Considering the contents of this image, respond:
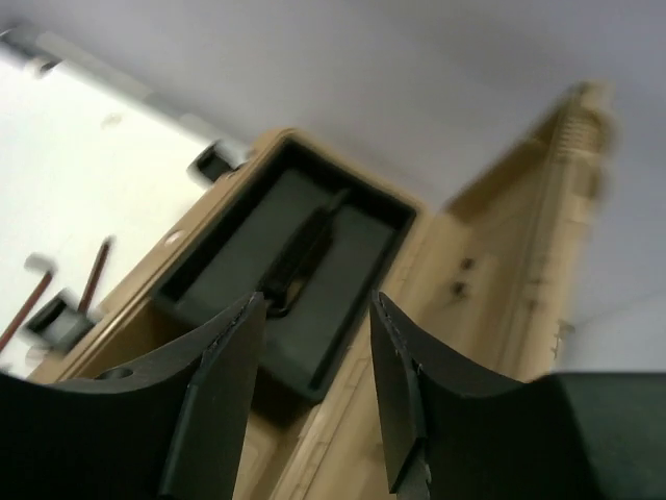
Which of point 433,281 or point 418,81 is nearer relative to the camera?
point 433,281

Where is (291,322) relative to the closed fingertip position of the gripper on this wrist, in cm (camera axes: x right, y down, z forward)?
(-4.1, 5.9, 31.9)

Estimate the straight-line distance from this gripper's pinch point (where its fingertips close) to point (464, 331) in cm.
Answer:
19.3

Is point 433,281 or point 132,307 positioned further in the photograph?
point 433,281

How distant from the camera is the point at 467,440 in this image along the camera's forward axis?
0.173 feet

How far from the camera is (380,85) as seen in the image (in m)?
0.545

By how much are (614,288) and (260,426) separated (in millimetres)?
566

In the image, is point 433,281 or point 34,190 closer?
point 433,281

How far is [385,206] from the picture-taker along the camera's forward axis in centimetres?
54.5

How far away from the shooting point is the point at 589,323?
27.63 inches

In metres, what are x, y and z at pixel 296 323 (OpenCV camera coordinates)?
(-0.043, 0.077, 0.469)

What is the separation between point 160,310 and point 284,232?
17.3 centimetres

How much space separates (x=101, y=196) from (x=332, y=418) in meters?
0.491

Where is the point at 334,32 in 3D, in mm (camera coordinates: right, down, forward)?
(2, -284, 516)

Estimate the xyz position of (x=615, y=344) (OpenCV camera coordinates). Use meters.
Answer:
(0.436, 0.136, 0.622)

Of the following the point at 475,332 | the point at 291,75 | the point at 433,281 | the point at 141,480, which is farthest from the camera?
the point at 291,75

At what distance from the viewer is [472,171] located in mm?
581

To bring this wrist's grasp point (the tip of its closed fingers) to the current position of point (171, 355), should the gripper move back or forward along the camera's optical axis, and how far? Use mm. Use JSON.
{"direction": "back", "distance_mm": 63}

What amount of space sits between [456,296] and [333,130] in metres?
0.374

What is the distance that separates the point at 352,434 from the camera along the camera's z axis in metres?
0.361

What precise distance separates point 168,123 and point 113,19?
0.180 m

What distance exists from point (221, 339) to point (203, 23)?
634 millimetres

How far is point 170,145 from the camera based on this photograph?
2.272 ft

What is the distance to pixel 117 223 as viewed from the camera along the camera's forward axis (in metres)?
0.606

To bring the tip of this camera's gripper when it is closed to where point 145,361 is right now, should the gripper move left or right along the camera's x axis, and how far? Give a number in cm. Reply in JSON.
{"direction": "left", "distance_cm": 3.3}

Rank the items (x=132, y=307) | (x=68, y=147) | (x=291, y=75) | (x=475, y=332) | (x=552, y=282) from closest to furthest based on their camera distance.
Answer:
1. (x=552, y=282)
2. (x=475, y=332)
3. (x=132, y=307)
4. (x=291, y=75)
5. (x=68, y=147)

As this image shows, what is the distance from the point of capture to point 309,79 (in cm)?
58.6
